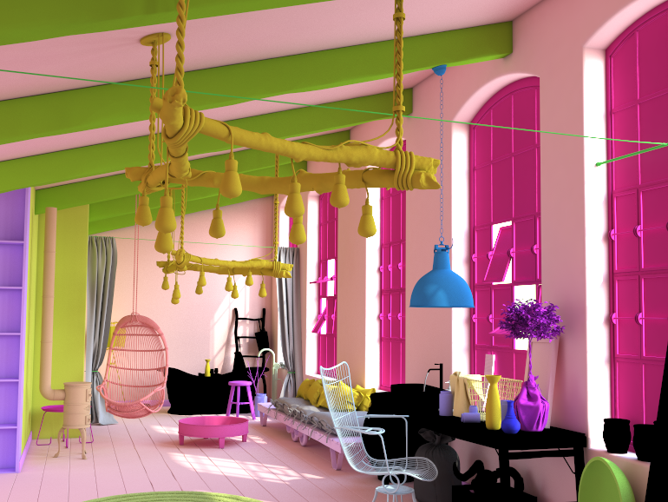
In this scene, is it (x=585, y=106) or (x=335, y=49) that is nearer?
(x=585, y=106)

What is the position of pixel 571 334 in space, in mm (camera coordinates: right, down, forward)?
(1733, 613, 5658)

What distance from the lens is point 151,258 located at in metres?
13.6

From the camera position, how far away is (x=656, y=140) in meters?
5.23

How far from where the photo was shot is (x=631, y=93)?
18.0 feet

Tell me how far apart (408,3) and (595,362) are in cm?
284

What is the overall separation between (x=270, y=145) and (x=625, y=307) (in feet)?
10.1

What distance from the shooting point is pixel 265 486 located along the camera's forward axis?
23.7 feet

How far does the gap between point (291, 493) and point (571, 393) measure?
276cm

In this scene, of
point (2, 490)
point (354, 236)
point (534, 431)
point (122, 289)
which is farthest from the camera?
point (122, 289)

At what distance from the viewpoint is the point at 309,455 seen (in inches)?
350

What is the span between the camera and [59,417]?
9860 mm

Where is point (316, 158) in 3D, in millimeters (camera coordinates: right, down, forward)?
(-89, -460, 3843)

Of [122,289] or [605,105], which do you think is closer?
[605,105]

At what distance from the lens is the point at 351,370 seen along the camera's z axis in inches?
394

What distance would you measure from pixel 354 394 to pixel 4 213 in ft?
14.5

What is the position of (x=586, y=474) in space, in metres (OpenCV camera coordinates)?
(1.67, 1.47, 5.09)

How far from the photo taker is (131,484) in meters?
7.24

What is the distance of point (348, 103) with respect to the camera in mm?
8249

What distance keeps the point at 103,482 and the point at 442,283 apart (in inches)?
151

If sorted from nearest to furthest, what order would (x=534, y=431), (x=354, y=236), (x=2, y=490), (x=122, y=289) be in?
(x=534, y=431)
(x=2, y=490)
(x=354, y=236)
(x=122, y=289)

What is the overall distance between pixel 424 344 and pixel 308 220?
468cm

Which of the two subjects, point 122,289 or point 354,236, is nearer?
point 354,236
